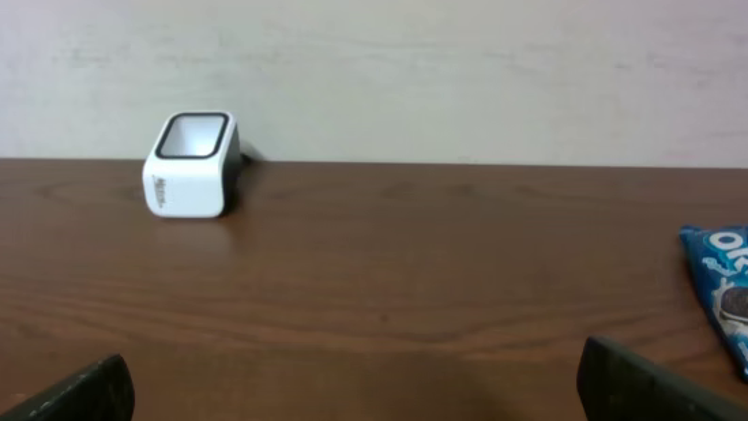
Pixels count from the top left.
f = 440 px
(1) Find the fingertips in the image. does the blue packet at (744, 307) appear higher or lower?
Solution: higher
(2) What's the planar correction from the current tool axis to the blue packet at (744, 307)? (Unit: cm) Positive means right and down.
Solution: [28, 11]
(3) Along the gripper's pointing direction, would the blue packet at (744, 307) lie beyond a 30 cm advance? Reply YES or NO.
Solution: NO
